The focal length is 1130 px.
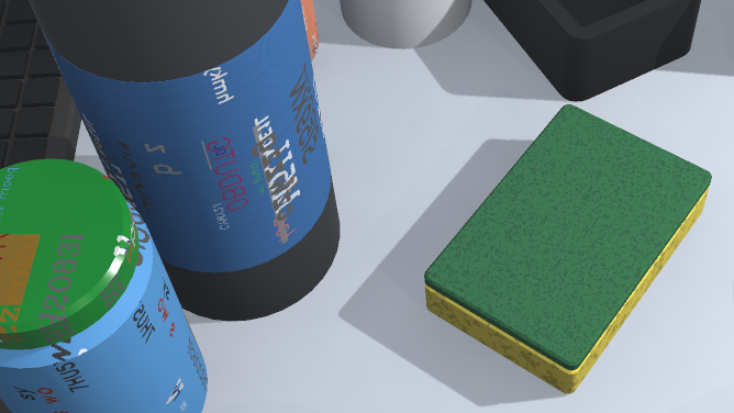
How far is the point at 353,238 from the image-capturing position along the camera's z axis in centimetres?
50.3

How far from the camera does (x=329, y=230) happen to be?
480mm

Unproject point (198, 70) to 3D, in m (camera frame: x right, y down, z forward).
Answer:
(-0.053, -0.043, 0.356)

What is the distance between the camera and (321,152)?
0.446 m

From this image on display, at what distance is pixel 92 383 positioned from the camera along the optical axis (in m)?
0.380

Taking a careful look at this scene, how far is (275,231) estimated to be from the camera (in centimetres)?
44.0

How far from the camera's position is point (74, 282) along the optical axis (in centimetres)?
35.6

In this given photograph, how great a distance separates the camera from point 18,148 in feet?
1.728

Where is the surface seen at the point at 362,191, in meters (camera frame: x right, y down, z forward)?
(-0.002, -0.007, 0.517)

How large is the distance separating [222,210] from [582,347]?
147mm

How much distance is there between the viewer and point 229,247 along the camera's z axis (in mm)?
436

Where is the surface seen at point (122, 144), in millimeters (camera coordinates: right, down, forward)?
(-85, -22, 390)

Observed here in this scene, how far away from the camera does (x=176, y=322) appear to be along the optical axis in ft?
1.352
